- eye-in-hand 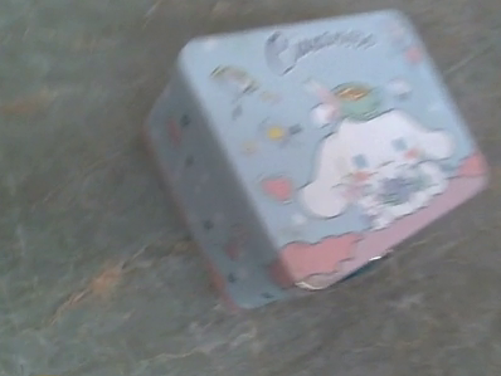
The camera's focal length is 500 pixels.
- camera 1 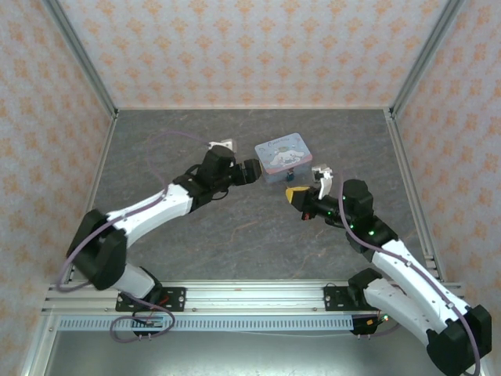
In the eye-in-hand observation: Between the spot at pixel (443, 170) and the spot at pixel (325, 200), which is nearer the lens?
the spot at pixel (325, 200)

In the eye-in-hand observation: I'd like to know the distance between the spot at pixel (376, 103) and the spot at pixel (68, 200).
approx. 17 centimeters

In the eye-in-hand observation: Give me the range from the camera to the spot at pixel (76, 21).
approx. 30 centimeters

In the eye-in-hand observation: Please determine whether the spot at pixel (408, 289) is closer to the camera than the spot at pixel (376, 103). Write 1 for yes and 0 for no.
0

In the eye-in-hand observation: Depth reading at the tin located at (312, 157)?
approx. 24 centimeters

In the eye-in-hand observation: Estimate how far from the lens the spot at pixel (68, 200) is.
approx. 26 centimeters

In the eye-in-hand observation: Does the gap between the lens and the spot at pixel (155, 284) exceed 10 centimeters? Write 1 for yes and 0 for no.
1

